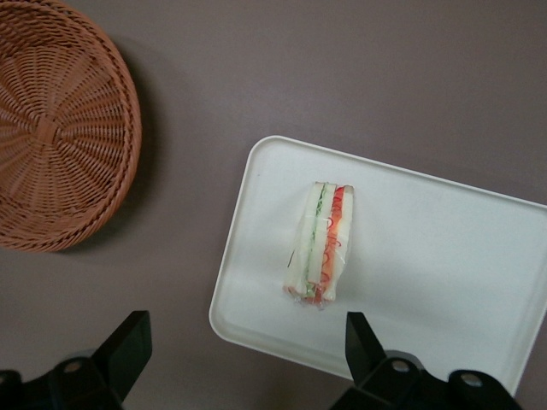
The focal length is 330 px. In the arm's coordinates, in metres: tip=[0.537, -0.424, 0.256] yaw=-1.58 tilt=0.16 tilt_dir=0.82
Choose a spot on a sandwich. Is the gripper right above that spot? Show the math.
Sandwich: pixel (322, 243)
Spot straight below the gripper: (289, 240)
Error right in the picture ~ 0.039 m
Error up in the picture ~ 0.006 m
Picture right, in the arm's axes = (cos(yaw), sin(yaw)) = (cos(-1.58), sin(-1.58)) = (-0.009, -1.000)
Picture up, in the arm's axes = (-sin(yaw), cos(yaw)) = (1.000, -0.009)
Move = error right * picture right + error up * picture up = 0.039 * (-0.009, -1.000) + 0.006 * (1.000, -0.009) = (0.006, -0.039) m
Goal = tip + move = (0.537, -0.424) + (0.006, -0.039) = (0.543, -0.463) m
Distance to move = sqrt(0.006**2 + (-0.039)**2) = 0.039 m
Lined up (within 0.02 m)? 0.039 >= 0.02, so no
